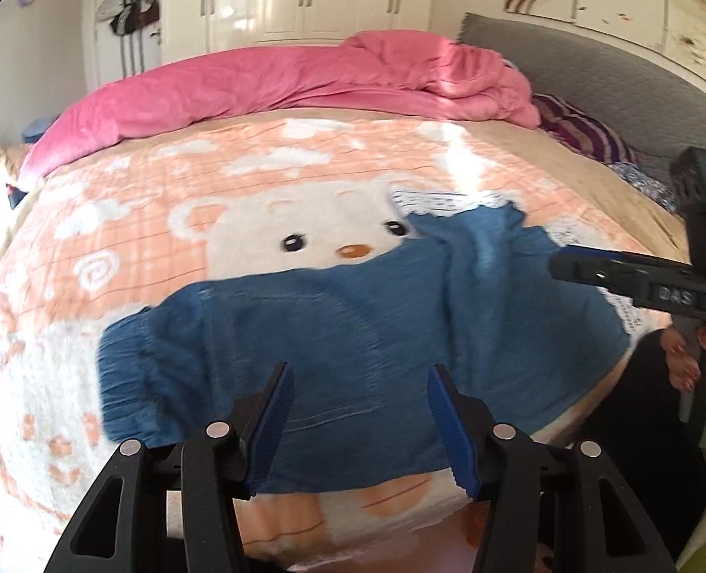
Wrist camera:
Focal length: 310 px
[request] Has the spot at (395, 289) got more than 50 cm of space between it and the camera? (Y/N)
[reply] N
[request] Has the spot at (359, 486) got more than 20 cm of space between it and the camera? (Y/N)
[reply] N
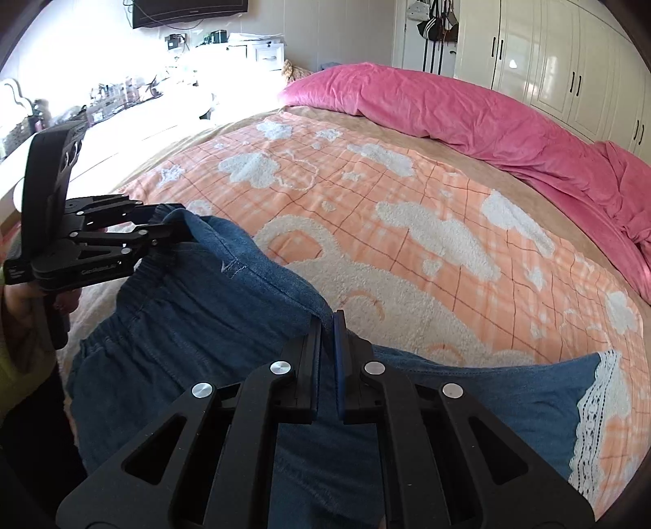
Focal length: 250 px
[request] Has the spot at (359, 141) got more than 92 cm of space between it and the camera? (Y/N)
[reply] N
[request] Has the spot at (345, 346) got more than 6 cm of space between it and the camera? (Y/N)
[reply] Y
